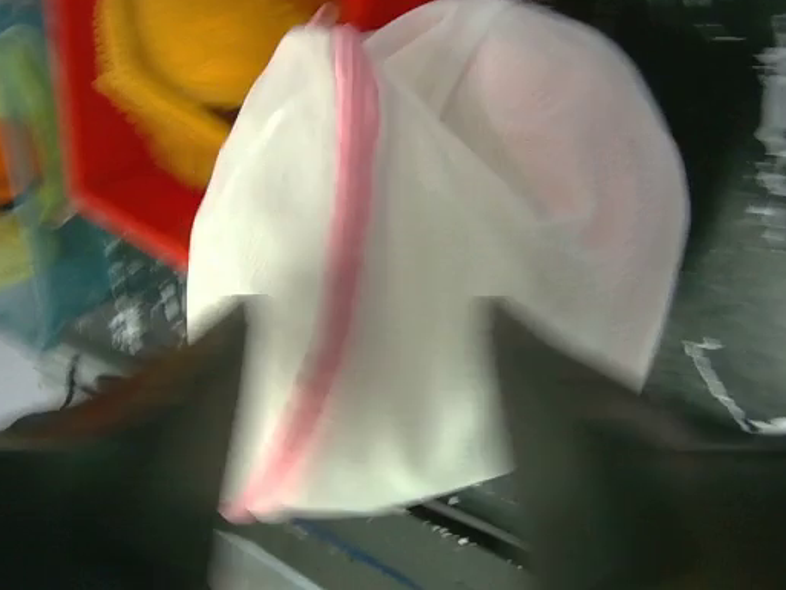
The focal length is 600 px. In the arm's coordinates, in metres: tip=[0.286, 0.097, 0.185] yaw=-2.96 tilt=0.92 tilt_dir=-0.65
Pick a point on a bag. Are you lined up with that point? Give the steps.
Bag: pixel (491, 207)
Spot straight below the gripper: (365, 306)
Error right in the image ≈ 0.017 m
Error up in the image ≈ 0.022 m
Image right, in the arm's axes = (cos(yaw), sin(yaw)) = (cos(-2.96), sin(-2.96)) = (-0.984, -0.181)
Image up, in the arm's axes = (-sin(yaw), cos(yaw)) = (0.181, -0.984)
Move = error right × image right + error up × image up = 0.017 × (-0.984, -0.181) + 0.022 × (0.181, -0.984) = (-0.013, -0.025) m
Goal = tip + move = (0.286, 0.097) + (-0.013, -0.025) = (0.273, 0.072) m
Length of the move = √((-0.013)² + (-0.025)²) = 0.028 m
Lined up (within 0.02 m)? 0.028 ≥ 0.02, so no
